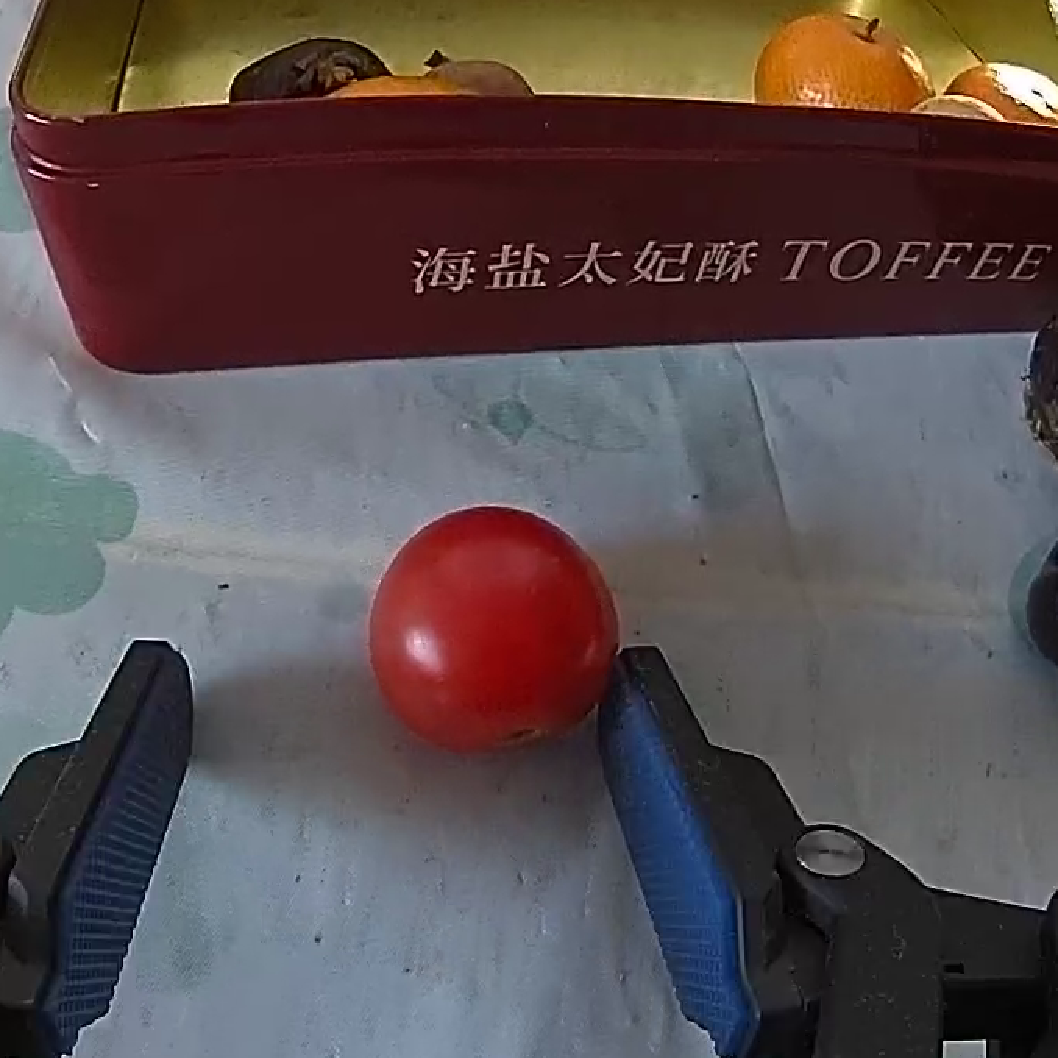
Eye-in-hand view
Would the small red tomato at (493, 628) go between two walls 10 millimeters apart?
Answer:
No.
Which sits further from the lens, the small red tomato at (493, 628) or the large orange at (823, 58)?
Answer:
large orange
